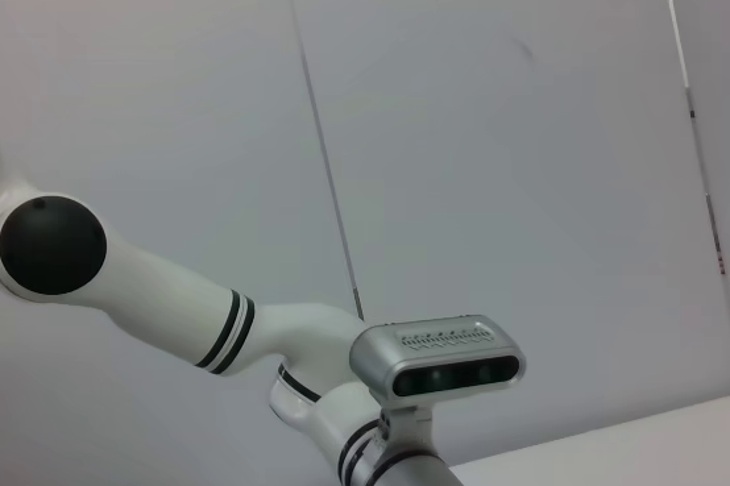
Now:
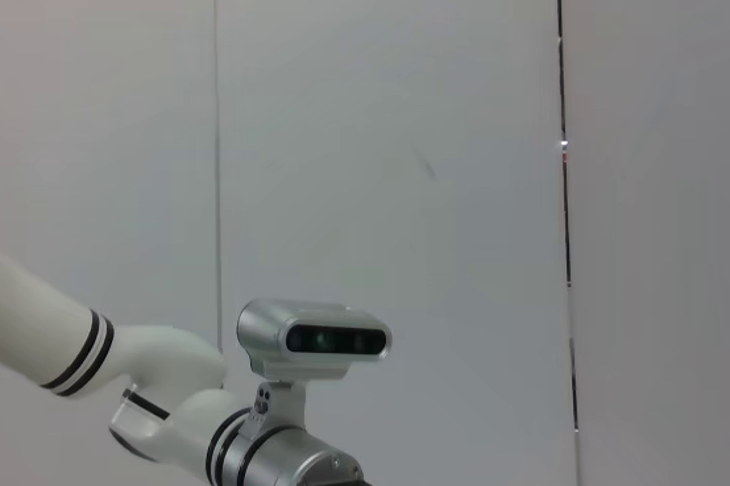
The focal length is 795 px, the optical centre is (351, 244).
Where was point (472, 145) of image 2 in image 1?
[565, 15]
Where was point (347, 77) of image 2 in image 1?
out of view
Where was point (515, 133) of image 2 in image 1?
out of view
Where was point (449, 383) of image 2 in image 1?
[581, 264]
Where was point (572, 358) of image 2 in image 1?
[709, 215]
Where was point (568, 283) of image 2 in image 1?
[694, 138]
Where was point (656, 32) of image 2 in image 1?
out of view
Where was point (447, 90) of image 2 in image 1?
out of view
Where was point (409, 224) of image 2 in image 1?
[511, 113]
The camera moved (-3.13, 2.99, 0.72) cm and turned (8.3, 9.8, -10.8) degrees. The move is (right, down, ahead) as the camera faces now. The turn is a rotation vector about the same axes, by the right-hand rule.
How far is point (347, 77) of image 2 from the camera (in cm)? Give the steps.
Same point in image 1: out of view, so can't triangulate
Depth ≈ 91.9 cm
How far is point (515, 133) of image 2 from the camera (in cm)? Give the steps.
Same point in image 1: out of view, so can't triangulate
Depth ≈ 97.3 cm
